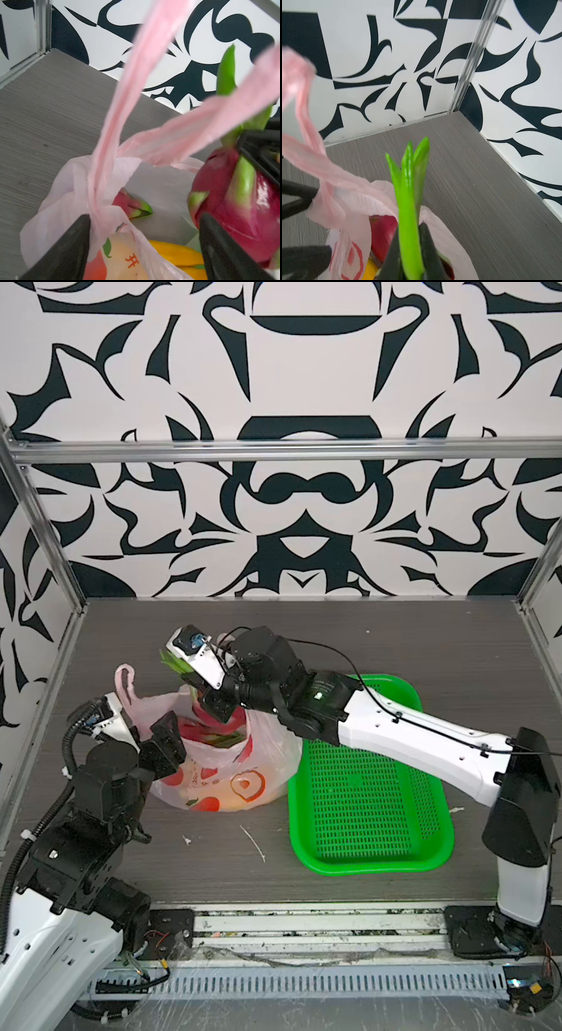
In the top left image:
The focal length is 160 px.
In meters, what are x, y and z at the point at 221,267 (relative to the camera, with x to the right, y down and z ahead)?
(0.036, 0.053, 0.071)

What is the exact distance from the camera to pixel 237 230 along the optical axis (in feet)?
0.379

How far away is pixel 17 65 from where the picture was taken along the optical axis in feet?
1.584

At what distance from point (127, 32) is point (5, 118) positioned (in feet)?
1.349

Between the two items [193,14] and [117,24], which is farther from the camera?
[117,24]

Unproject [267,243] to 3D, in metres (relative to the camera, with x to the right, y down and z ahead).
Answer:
(0.092, 0.070, 0.114)

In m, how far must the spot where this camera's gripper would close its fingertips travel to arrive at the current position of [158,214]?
0.283

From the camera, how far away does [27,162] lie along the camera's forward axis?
306mm

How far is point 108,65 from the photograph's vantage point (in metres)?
0.579

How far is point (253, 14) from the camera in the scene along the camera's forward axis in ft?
1.396

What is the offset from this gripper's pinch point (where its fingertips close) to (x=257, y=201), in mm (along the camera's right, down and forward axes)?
(82, -6, 14)

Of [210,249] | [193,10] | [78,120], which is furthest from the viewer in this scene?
[193,10]

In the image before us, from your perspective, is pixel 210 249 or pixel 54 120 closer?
pixel 210 249

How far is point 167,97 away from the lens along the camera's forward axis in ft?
2.093

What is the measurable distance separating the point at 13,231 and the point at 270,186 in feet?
1.083

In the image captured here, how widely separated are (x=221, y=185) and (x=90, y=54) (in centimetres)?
59.6

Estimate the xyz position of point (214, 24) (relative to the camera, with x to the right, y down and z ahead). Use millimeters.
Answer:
(226, -328, 455)

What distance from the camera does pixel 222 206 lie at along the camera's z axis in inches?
4.76

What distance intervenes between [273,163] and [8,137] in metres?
0.409

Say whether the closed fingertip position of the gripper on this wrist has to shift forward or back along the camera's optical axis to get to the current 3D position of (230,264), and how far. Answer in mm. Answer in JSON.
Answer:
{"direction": "back", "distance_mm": 33}

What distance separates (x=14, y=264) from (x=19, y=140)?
200 mm

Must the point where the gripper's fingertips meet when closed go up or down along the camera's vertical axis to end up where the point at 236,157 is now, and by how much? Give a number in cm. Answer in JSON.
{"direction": "up", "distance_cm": 3.5}

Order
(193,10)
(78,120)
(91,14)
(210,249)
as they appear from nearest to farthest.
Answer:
(210,249), (78,120), (193,10), (91,14)

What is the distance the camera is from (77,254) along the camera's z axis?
0.081 m

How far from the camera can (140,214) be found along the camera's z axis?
0.303 metres

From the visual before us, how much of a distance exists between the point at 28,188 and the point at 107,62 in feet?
1.506

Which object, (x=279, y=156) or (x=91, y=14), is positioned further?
(x=91, y=14)
